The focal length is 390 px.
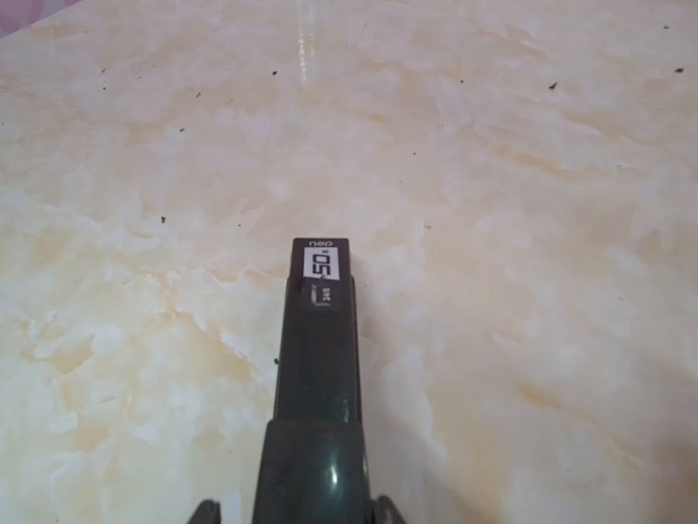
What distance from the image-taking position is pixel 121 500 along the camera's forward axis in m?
0.129

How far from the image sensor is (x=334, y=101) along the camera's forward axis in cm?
28.0

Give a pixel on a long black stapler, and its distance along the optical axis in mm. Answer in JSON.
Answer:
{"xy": [320, 339], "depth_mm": 125}

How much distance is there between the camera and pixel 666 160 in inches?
9.80

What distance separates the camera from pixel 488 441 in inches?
5.97

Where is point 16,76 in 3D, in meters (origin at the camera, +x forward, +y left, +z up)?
(0.299, 0.276, 0.144)

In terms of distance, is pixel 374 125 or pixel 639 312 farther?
pixel 374 125

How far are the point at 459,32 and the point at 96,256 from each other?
1.009ft

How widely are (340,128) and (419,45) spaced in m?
0.112

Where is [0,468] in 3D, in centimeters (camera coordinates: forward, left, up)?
(13.1, 13.8, -7.6)

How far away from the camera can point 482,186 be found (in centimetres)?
23.3

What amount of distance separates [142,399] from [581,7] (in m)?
0.415

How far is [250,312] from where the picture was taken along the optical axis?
17.9 centimetres

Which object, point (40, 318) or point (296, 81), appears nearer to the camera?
point (40, 318)

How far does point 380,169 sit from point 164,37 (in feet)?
0.796

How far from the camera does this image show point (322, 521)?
79 millimetres

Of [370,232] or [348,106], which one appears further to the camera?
[348,106]

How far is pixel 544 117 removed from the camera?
272 millimetres
